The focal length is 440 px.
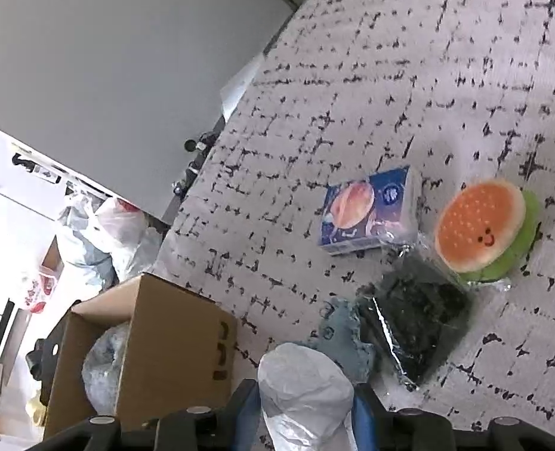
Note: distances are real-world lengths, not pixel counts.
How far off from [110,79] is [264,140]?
1020 millimetres

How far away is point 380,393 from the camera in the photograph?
0.780ft

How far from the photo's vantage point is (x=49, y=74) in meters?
1.148

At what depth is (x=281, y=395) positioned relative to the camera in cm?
12.9

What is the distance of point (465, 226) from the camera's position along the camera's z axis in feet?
0.726

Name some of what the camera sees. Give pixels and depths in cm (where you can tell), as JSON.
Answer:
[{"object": "blue tissue pack", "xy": [369, 220], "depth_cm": 28.3}, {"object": "clear bag", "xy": [419, 318]}, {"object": "burger plush", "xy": [482, 235], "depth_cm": 21.0}, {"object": "grey-blue plush", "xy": [345, 336], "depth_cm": 25.2}]

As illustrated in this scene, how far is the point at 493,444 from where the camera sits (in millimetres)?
73

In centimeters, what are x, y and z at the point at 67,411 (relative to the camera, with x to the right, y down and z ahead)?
(-20.1, 16.8, 36.0)

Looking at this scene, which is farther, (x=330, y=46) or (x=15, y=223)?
(x=15, y=223)

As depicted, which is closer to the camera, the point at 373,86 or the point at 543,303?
the point at 543,303

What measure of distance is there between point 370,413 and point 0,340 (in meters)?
3.328

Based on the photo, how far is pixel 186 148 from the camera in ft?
4.781

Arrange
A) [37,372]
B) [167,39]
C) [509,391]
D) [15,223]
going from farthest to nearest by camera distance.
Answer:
[15,223] > [37,372] > [167,39] > [509,391]

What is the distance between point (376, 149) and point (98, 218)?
1.216 m

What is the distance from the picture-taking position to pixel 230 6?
141.3 centimetres

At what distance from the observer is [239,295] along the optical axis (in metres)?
0.378

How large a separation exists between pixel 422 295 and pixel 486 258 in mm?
40

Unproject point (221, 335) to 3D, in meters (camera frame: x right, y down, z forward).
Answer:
(-0.045, 0.087, 0.348)
